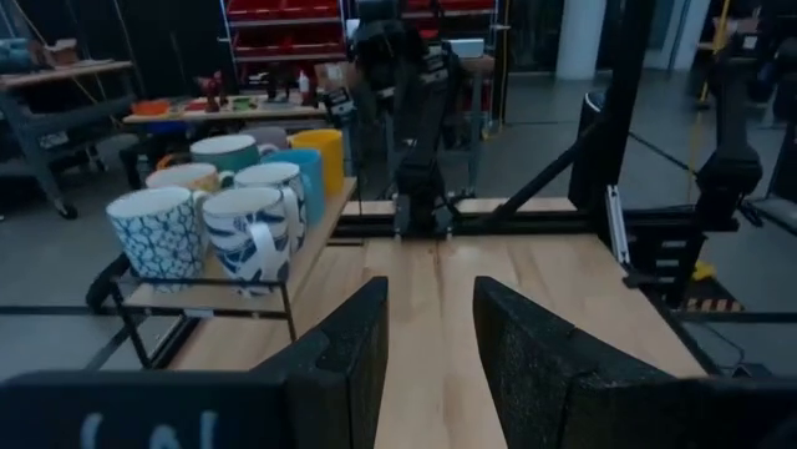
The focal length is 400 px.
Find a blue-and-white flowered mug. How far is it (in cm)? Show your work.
Location: (153, 213)
Edges: (156, 188), (156, 277)
Apparent size = 277 - 188 = 89 px
Physical size ≈ 10.1 cm
Distance = focal length * physical size / apparent size = 400 * 10.1 / 89 = 45.4 cm
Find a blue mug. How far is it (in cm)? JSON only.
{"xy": [314, 173], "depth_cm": 59.1}
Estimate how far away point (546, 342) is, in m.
0.07
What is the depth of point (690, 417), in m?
0.04
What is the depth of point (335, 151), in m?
0.70
